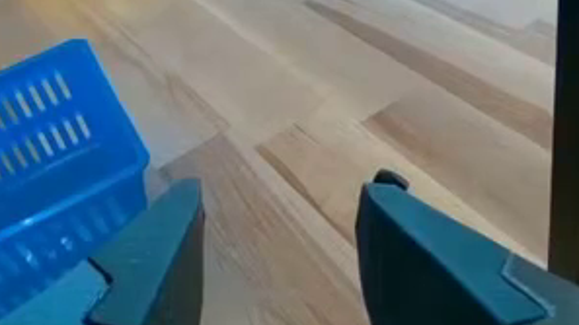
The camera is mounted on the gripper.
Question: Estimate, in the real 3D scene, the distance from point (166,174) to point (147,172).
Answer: about 1.0 cm

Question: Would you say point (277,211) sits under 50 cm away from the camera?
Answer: yes

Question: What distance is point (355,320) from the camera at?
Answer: about 23.5 cm

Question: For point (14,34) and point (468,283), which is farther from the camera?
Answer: point (14,34)

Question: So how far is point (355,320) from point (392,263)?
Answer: about 14.9 cm

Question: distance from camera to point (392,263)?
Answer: about 9.2 cm

